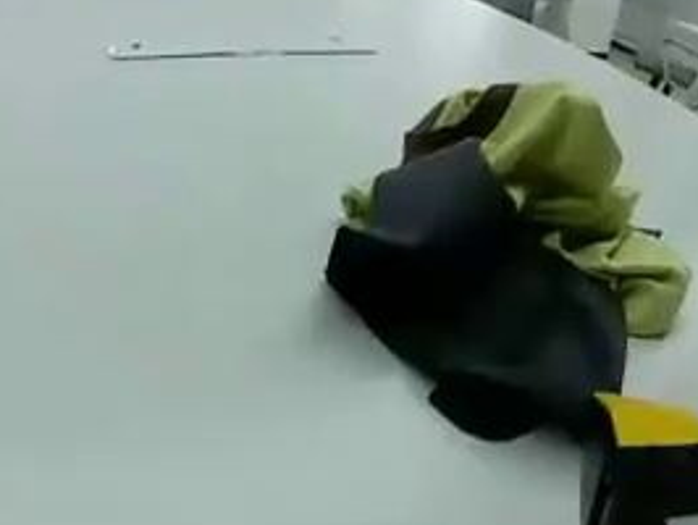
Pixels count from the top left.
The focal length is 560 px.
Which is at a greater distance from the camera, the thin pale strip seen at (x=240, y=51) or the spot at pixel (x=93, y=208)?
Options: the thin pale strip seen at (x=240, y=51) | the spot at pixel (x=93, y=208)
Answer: the thin pale strip seen at (x=240, y=51)
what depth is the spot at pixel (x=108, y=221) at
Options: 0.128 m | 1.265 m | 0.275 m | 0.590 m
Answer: 0.275 m
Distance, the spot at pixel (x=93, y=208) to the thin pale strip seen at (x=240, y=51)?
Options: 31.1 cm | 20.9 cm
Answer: 31.1 cm
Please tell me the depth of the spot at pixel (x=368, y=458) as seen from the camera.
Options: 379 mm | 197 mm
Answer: 197 mm
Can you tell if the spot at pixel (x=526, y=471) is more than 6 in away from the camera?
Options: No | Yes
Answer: Yes
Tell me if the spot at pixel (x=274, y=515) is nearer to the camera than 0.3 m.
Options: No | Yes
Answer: Yes
